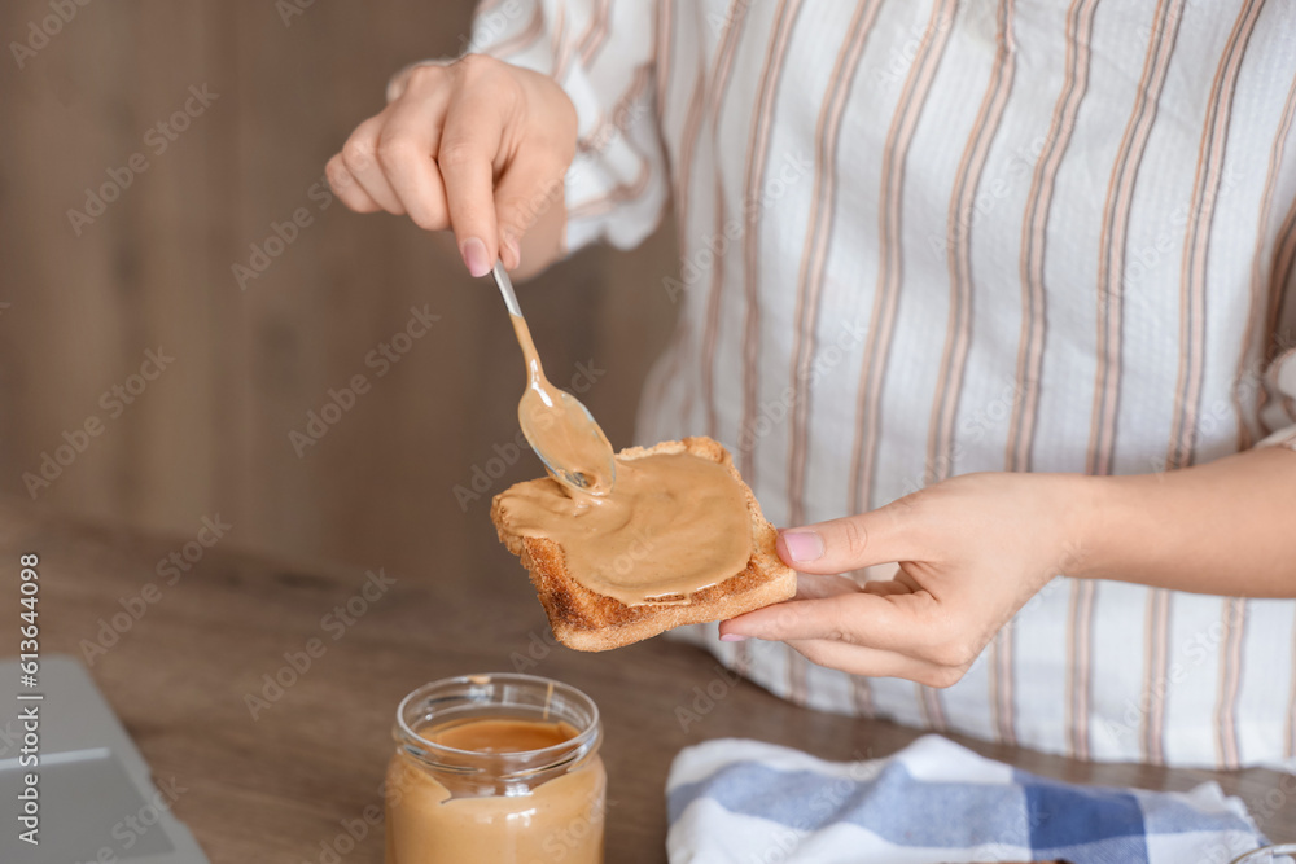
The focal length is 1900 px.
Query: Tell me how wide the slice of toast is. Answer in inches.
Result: My estimate is 3.5 in.
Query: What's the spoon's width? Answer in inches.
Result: Looks like 1.0 in.
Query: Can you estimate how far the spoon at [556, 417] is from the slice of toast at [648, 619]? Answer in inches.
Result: Straight line: 4.0 in.
